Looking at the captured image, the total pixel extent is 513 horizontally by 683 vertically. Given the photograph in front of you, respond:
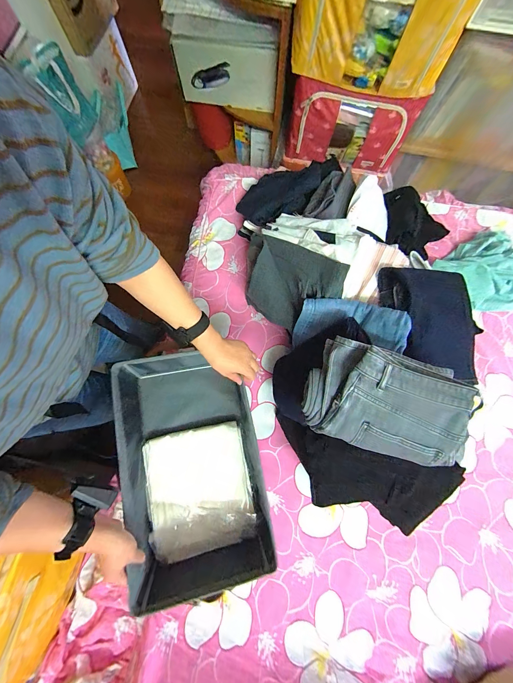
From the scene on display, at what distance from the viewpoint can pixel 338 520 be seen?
68.7 centimetres

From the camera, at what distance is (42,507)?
37.5 centimetres

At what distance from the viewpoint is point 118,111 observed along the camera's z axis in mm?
1440

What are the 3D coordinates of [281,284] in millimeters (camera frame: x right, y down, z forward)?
(65, -146, 659)

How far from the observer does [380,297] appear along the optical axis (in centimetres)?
65.7

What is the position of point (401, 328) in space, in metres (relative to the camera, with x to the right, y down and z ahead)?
(0.310, -0.029, 0.550)

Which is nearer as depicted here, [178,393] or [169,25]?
[178,393]

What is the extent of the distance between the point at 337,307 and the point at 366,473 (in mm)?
359

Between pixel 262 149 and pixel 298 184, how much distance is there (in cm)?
82.2

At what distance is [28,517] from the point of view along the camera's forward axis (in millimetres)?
355

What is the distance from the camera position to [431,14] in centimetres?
71.4

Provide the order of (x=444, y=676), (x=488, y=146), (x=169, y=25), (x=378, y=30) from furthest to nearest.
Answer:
(x=488, y=146) > (x=169, y=25) > (x=378, y=30) > (x=444, y=676)

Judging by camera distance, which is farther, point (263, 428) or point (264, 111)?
point (264, 111)

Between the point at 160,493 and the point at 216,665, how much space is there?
381 millimetres

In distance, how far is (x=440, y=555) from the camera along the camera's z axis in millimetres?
654

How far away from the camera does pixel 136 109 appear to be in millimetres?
1851

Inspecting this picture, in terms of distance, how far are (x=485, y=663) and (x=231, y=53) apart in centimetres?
200.6

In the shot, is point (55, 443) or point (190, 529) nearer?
point (190, 529)

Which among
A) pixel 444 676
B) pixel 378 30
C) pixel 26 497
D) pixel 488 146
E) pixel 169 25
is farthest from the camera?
pixel 488 146

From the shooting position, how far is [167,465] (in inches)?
25.87

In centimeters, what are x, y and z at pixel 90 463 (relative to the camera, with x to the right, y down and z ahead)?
(-53.2, 39.3, 82.5)

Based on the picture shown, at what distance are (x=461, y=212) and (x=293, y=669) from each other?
4.500 feet

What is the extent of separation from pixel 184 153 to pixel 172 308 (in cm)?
182.0
